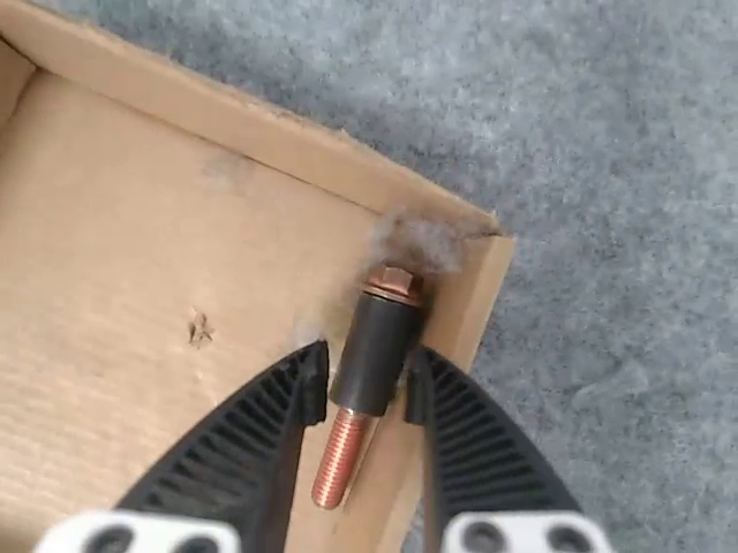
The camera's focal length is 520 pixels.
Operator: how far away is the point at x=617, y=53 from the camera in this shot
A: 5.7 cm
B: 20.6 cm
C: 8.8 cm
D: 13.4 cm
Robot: B
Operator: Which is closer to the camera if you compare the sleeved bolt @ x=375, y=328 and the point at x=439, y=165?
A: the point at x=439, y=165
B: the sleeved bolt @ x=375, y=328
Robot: B
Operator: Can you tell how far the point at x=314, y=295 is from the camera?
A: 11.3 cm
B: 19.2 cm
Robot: B
